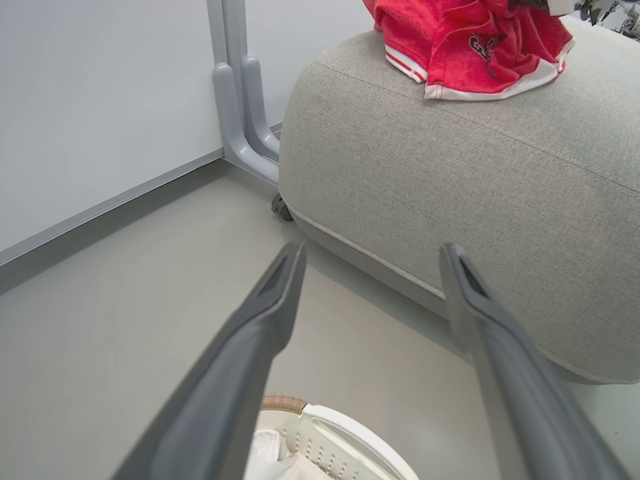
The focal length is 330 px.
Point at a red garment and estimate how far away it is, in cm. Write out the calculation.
Location: (482, 47)
Endpoints: (386, 49), (569, 49)
Size in pixels = 569 - 386 = 183 px
Actual size ≈ 21.1 cm
Depth = focal length * actual size / size in pixels = 330 * 21.1 / 183 = 38.0 cm
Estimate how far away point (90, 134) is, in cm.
46.8
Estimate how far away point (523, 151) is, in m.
0.341
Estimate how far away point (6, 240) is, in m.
0.431
